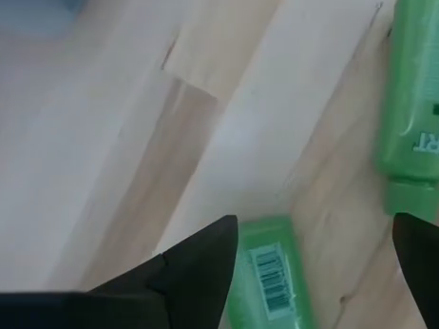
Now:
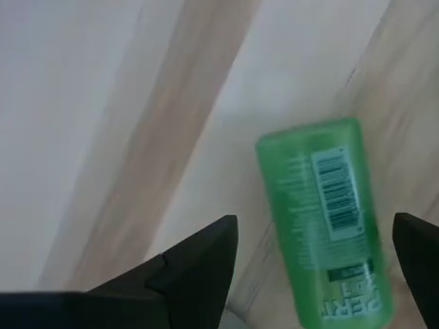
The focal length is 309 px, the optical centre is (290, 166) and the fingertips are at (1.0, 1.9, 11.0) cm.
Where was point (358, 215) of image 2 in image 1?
[289, 299]
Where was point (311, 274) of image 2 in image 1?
out of view
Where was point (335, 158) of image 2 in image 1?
[271, 252]
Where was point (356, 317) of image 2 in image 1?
out of view
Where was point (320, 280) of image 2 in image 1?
out of view
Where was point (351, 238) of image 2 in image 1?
[284, 317]
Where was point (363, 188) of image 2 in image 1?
[295, 275]
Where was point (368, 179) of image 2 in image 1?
[300, 267]
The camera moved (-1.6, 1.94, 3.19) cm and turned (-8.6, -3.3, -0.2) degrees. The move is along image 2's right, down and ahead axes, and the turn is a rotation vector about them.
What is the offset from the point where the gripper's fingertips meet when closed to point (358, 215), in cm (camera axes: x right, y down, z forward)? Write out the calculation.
Match in image 1: (289, 299)
Lens distortion: small
With the camera's turn undone = (289, 299) rotated by (8.6, 3.3, 0.2) degrees = (306, 247)
Disparity in x = 306 − 358 = -52 px
Pixels from centre = 306 − 290 = 16 px
Depth = (focal length × move right − pixels from centre × move ahead) ÷ disparity = (309 × (-1.6) − 16 × 3.19) ÷ (-52) = (-494.4 − 51.04) ÷ (-52) = -545.44 ÷ (-52) = 10.5 cm
Right of the camera = (x − centre x) × depth ÷ focal length = (358 − 290) × 10.5 ÷ 309 = 2.3 cm
Down from the camera = (y − centre y) × depth ÷ focal length = (215 − 166) × 10.5 ÷ 309 = 1.7 cm
From the fingertips = (right, down, depth) − fingertips = (2.3, 1.7, 10.5) − (1.0, 1.9, 11.0) = (1.3, -0.2, -0.5) cm
Between the fingers? yes
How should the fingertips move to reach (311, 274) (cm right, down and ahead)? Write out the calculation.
Match in image 1: out of view, so can't triangulate
Depth by eye ≈ 11.1 cm
Right of the camera = (x − centre x) × depth ÷ focal length = (311 − 290) × 11.1 ÷ 309 = 0.8 cm
Down from the camera = (y − centre y) × depth ÷ focal length = (274 − 166) × 11.1 ÷ 309 = 3.9 cm
From the fingertips = (right, down, depth) − fingertips = (0.8, 3.9, 11.1) − (1.0, 1.9, 11.0) = (-0.2, 2.0, 0.1) cm
Between the fingers? no
